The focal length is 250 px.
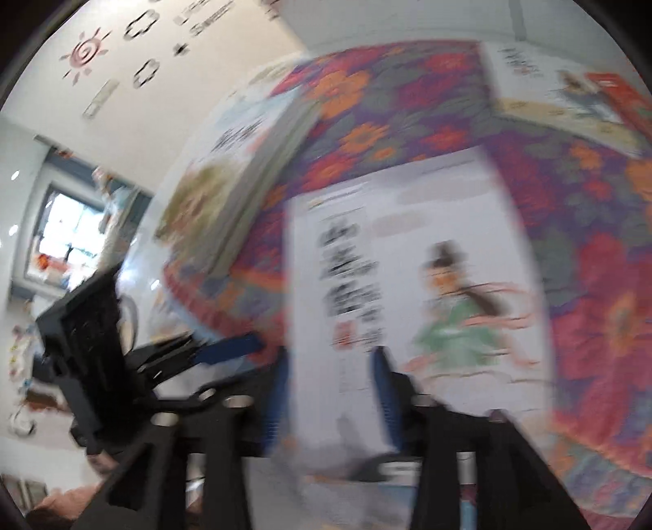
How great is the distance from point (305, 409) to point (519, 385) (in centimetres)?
13.3

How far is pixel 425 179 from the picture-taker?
15.5 centimetres

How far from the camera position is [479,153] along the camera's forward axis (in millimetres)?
138

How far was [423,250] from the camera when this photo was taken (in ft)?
0.474

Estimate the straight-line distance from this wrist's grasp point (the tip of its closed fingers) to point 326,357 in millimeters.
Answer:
29

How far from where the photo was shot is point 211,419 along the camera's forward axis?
0.067 meters

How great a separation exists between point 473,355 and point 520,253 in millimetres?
65

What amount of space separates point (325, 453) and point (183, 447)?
0.351 ft

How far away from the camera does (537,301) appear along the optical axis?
103 millimetres

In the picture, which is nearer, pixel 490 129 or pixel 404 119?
pixel 490 129

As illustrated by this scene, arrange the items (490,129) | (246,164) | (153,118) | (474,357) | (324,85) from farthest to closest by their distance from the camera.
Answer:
(153,118), (324,85), (246,164), (490,129), (474,357)

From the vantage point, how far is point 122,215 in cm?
115.7

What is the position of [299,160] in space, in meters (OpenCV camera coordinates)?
(-0.029, -0.126, 0.221)

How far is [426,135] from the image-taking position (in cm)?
16.3

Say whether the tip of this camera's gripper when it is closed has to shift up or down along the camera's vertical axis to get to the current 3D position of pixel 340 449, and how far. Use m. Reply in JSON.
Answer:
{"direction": "down", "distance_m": 0.065}

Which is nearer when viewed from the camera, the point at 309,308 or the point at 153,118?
the point at 309,308

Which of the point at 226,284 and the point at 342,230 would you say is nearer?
the point at 342,230

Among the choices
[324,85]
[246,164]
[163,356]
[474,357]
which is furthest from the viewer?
[324,85]

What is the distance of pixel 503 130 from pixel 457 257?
0.401 feet

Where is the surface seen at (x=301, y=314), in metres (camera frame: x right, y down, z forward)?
(-0.019, 0.018, 0.174)

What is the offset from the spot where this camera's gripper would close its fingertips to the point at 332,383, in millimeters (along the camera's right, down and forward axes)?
(1, 23, 21)

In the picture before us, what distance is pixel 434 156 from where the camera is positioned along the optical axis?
15.6cm

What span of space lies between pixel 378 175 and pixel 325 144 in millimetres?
75

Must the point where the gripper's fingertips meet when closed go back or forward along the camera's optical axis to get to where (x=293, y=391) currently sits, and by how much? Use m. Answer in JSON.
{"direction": "forward", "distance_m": 0.033}

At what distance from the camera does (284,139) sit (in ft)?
0.765

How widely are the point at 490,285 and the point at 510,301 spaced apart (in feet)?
0.050

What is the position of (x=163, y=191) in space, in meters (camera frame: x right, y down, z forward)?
(-0.409, -0.242, 0.488)
